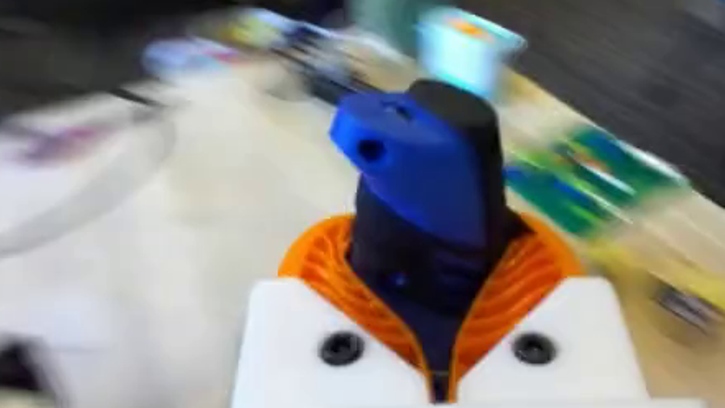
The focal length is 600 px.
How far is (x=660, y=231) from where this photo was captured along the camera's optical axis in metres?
0.62

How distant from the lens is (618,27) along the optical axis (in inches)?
107.03

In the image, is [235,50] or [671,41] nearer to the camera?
[235,50]

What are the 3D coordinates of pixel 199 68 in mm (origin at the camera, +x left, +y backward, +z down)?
(253, -969, -214)

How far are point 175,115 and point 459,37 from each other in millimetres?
408

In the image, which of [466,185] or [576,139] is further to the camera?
[576,139]

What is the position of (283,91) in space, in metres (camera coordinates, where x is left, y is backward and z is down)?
(0.115, -0.902, -0.167)

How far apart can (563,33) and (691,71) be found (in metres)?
0.60

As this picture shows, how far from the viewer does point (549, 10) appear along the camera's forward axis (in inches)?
114.02

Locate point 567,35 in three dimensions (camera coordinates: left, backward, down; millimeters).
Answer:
(-953, -2679, -784)

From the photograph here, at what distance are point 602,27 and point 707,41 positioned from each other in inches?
18.57

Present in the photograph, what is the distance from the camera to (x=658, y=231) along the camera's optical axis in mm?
624

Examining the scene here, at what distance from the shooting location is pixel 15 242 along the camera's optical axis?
0.68 metres

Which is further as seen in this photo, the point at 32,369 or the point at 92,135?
the point at 92,135

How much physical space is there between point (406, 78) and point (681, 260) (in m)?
0.49

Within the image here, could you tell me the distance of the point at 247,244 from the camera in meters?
0.65

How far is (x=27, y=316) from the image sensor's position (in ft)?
1.96

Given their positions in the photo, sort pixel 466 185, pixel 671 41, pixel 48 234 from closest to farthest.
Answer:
pixel 466 185 < pixel 48 234 < pixel 671 41

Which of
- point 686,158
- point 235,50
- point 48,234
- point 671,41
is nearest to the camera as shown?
point 48,234

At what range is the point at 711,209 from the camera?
2.115 ft

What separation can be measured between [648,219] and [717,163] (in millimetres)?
1549

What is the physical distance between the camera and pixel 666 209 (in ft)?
2.14

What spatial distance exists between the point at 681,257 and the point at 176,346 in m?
0.49
